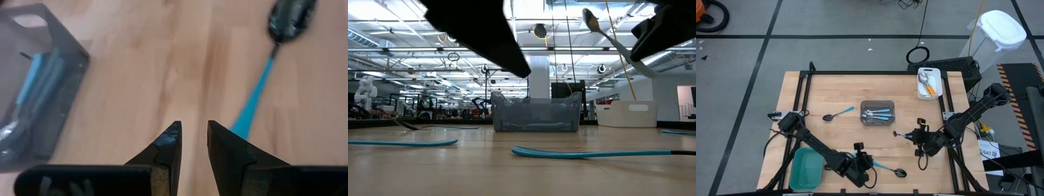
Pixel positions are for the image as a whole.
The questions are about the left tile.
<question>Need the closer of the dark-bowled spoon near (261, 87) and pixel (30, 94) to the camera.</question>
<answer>the dark-bowled spoon near (261, 87)</answer>
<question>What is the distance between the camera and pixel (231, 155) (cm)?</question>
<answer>6.7 centimeters</answer>
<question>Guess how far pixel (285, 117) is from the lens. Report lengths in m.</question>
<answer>0.161 meters</answer>
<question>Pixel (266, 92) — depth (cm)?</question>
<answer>17.4 centimeters</answer>
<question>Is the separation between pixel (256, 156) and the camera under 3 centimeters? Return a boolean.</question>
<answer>false</answer>
